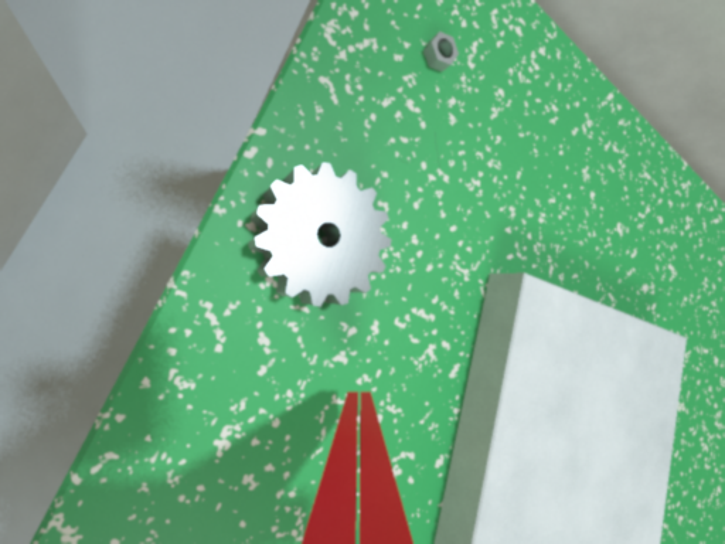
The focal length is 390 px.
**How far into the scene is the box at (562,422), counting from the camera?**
About 17.7 cm.

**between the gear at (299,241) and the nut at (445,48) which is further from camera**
The farther one is the nut.

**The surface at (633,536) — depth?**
19.7 cm from the camera.

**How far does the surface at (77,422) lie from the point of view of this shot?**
84.4 cm or so.

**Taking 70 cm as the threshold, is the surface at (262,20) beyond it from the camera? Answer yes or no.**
Yes.

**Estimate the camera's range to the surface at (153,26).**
Somewhere near 92.6 cm.

